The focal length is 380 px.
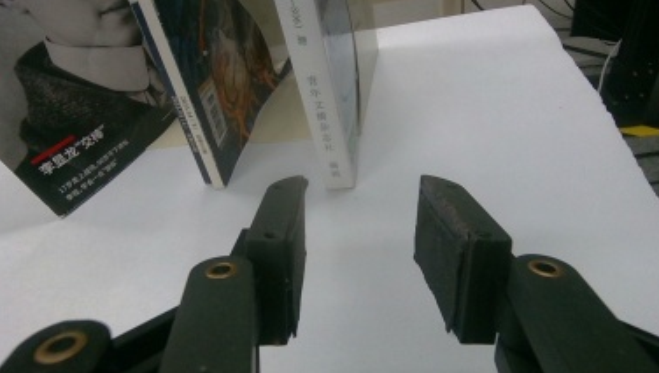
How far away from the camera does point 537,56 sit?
28.5cm

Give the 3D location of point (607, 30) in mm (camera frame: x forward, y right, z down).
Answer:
(1201, 884, -497)

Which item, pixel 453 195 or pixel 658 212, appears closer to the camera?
pixel 453 195

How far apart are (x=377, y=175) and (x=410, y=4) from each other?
5.229 ft

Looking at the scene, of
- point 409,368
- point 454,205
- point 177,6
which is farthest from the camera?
point 177,6

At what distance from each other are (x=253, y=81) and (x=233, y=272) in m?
0.245

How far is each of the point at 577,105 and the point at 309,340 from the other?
211 mm

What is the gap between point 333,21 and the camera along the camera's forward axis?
18.3 centimetres

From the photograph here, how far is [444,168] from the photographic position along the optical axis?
0.711 ft

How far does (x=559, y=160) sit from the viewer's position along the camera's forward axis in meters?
0.203

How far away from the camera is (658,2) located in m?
1.024

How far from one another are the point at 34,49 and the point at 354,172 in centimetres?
21.1

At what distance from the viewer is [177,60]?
0.191 meters

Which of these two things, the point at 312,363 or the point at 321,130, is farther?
the point at 321,130

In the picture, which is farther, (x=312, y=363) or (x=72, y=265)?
(x=72, y=265)

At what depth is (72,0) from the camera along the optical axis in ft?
0.784

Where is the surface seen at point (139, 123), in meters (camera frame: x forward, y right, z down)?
(0.297, -0.149, -0.050)

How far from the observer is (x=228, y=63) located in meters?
0.247

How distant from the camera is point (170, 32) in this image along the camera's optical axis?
0.184 m

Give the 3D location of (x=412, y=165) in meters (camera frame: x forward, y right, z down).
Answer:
(0.224, 0.049, -0.012)

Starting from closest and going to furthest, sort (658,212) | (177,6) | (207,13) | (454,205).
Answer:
(454,205), (658,212), (177,6), (207,13)

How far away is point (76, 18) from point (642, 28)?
1.376m
